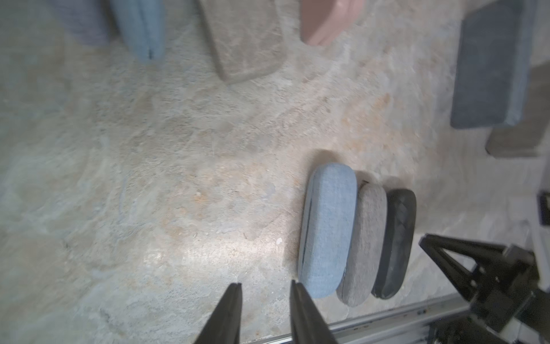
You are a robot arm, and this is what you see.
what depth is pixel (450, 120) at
321 mm or so.
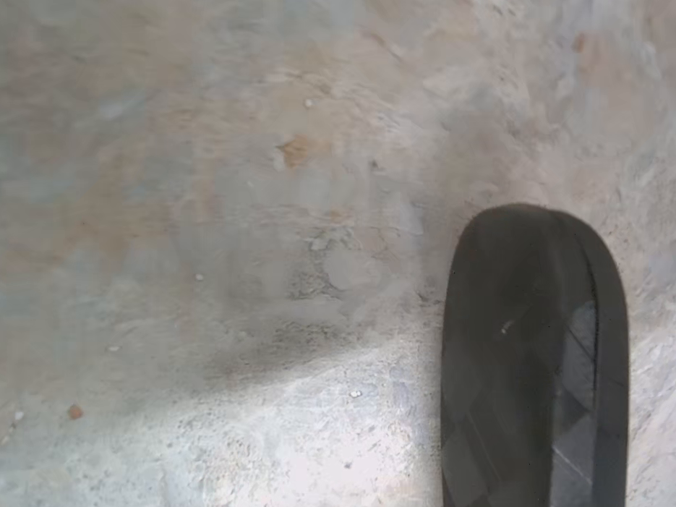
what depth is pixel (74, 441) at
139 mm or so.
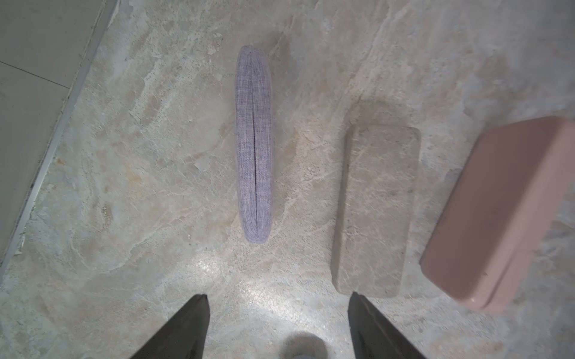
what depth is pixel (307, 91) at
213 mm or so.
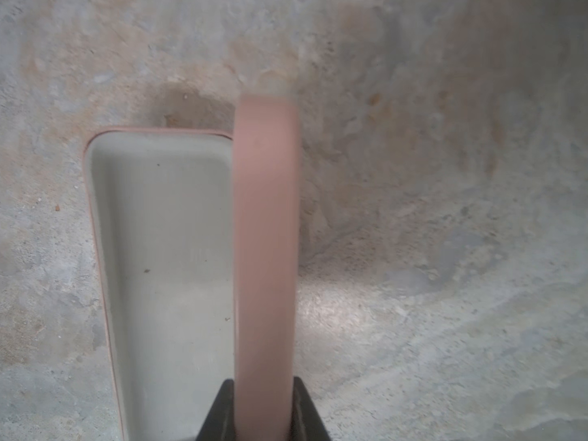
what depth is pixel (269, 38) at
122 mm or so.
